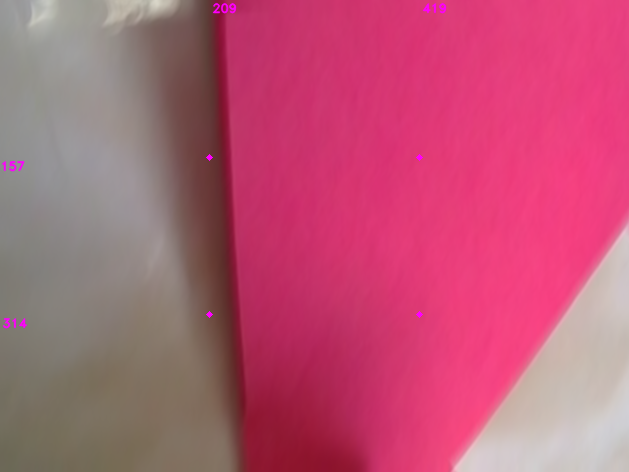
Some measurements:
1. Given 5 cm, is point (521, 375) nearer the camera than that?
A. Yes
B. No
B
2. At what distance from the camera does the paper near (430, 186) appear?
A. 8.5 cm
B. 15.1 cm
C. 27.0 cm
A
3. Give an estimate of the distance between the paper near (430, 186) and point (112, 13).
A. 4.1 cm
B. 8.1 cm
A
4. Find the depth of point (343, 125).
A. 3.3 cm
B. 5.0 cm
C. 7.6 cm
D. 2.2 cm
C
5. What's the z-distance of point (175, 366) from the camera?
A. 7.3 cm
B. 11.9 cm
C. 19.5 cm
A
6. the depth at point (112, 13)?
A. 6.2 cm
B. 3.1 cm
A
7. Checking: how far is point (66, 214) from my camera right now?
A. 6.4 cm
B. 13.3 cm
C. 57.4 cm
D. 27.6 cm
A
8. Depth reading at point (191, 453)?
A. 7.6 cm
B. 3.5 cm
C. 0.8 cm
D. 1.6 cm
A
